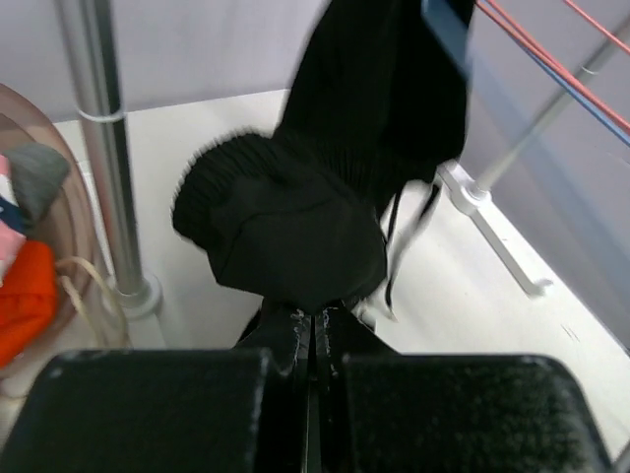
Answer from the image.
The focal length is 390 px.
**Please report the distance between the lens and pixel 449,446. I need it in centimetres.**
2.8 cm

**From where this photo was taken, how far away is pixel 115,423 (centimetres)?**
3.0 cm

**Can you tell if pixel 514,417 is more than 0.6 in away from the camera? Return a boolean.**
true

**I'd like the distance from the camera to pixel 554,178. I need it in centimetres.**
62.5 cm

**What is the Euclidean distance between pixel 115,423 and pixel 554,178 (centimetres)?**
73.0 cm

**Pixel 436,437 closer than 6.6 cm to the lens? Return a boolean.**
true

